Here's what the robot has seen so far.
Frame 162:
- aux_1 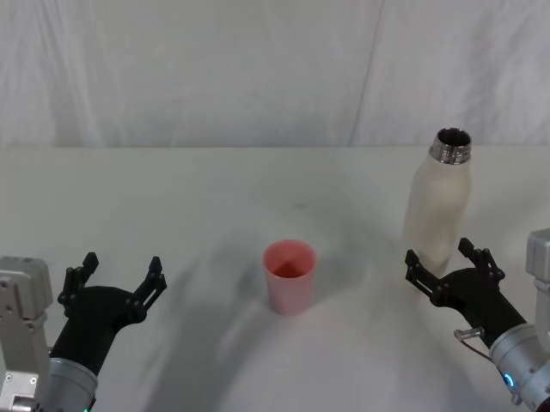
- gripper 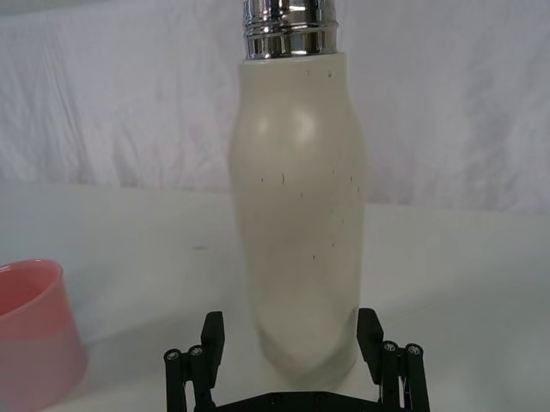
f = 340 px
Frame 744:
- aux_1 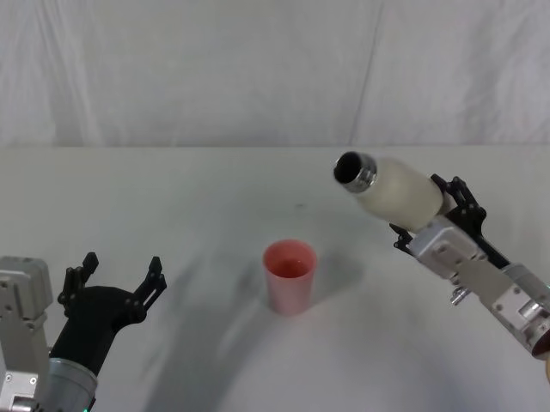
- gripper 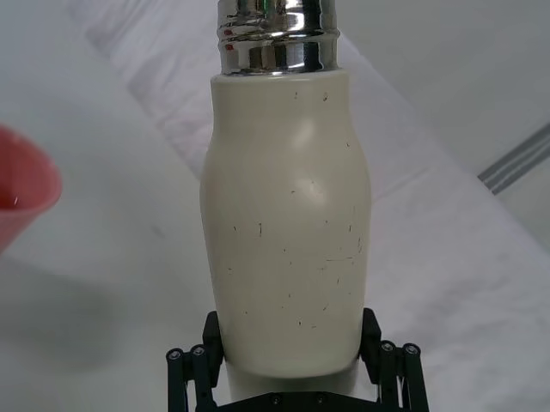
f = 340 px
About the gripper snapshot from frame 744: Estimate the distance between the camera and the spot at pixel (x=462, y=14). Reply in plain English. 62 centimeters from the camera.
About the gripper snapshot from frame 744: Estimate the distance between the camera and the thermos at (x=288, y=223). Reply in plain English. Maybe 11 centimeters.
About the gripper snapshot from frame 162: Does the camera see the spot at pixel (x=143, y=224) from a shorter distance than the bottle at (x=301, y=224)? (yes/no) No.
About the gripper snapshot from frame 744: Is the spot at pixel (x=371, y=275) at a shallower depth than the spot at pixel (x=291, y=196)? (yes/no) No.
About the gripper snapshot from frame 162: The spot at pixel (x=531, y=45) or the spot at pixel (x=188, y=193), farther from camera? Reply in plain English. That would be the spot at pixel (x=188, y=193).
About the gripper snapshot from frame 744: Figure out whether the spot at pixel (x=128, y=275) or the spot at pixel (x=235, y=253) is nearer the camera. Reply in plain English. The spot at pixel (x=235, y=253) is closest.
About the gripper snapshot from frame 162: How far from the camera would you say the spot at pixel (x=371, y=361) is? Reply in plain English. Its depth is about 15 centimeters.
